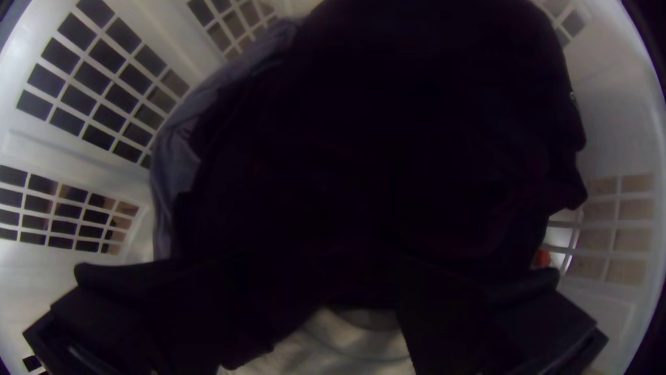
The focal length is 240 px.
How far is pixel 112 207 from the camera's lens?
0.194m

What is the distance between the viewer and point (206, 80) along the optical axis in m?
0.210

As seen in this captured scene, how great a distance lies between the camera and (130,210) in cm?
22.0

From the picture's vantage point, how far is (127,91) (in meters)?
0.145

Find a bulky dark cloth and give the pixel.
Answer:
(388, 138)

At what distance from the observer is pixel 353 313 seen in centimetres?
10.2

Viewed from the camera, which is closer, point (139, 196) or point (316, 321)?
point (316, 321)

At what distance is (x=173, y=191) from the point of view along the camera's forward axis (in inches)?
8.75

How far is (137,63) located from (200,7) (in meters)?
0.075

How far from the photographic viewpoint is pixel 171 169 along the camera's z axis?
0.706 ft

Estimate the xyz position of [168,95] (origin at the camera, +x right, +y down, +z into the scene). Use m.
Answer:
(-0.145, -0.094, 0.188)

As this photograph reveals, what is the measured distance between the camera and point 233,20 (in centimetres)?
18.6

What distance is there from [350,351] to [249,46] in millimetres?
278

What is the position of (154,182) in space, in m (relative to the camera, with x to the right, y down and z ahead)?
(-0.178, -0.010, 0.220)

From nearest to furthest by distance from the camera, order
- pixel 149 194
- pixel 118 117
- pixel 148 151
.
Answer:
pixel 118 117, pixel 148 151, pixel 149 194

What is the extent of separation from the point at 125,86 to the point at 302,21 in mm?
198

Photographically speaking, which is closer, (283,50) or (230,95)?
(230,95)

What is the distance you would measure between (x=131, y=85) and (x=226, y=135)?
11.2cm
